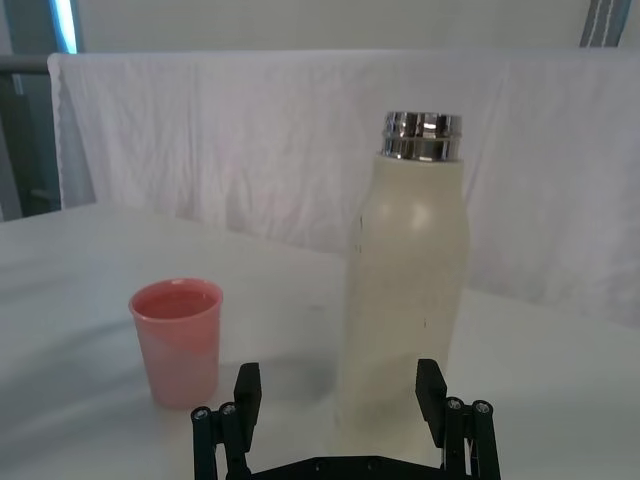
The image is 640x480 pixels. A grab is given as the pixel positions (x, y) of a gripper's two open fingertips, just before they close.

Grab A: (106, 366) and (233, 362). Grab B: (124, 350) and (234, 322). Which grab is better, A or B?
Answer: B

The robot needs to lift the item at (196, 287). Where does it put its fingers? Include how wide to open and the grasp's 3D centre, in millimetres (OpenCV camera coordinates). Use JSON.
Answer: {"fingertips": [[116, 340], [238, 323]], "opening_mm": 90, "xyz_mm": [-111, 66, 306]}

